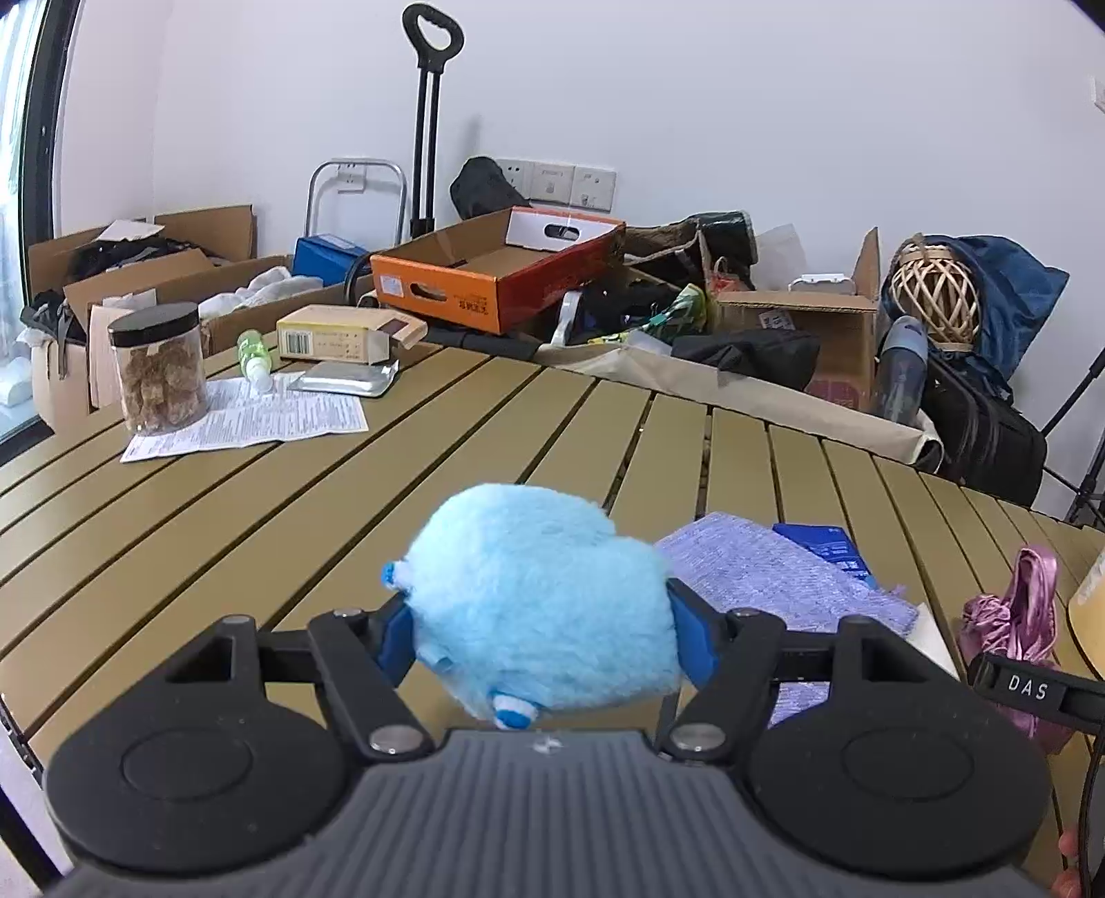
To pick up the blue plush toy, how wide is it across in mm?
Maybe 67mm.
